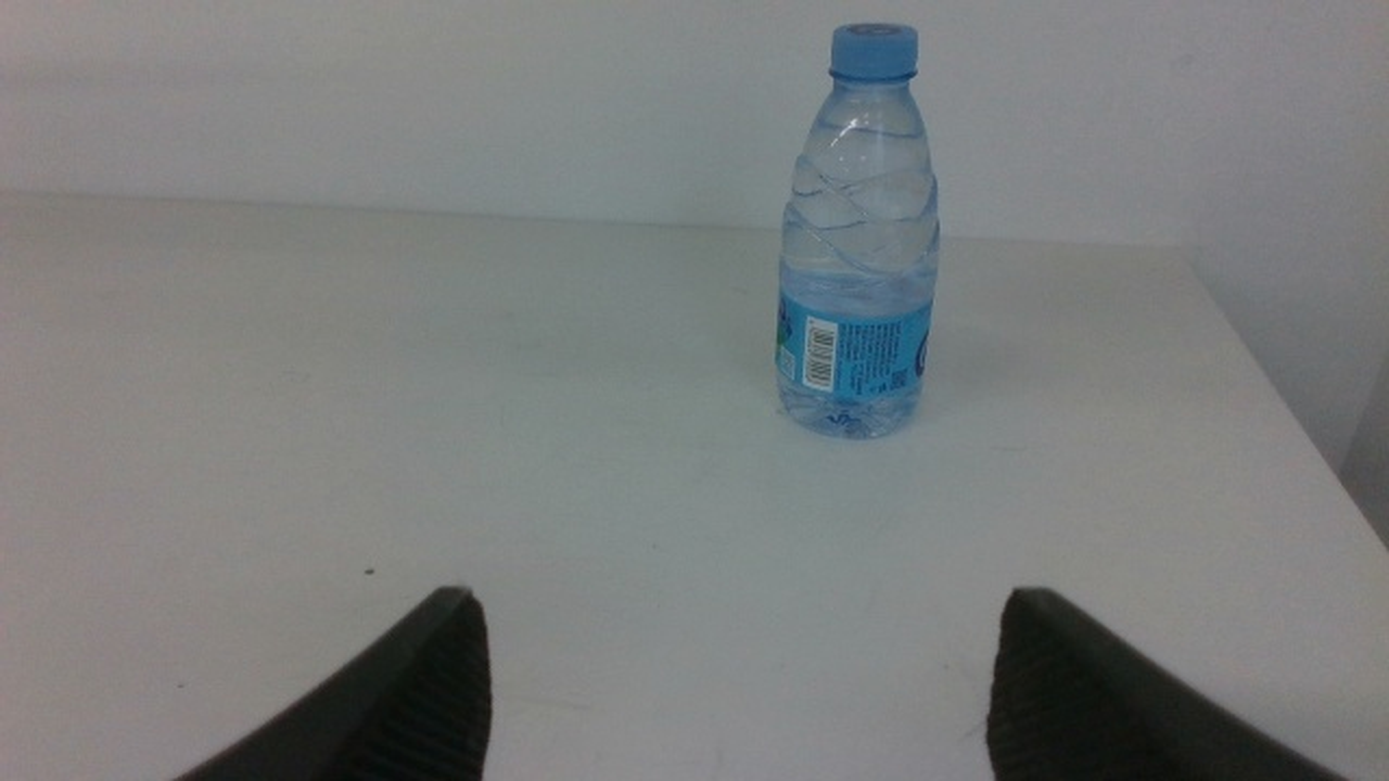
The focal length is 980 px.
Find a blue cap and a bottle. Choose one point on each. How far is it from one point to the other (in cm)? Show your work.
Blue cap: pixel (875, 46), depth ≈ 34.7 cm
Bottle: pixel (860, 226), depth ≈ 37.5 cm
Difference in the image plane ≈ 5.9 cm
Depth difference = 37.5 − 34.7 = 2.8 cm
Straight-line distance = √(difference in the image plane² + depth difference²) = √(5.9² + 2.8²) = 6.5 cm
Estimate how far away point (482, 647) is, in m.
0.115
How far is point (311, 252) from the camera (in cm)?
60.7
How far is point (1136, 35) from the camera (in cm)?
55.1
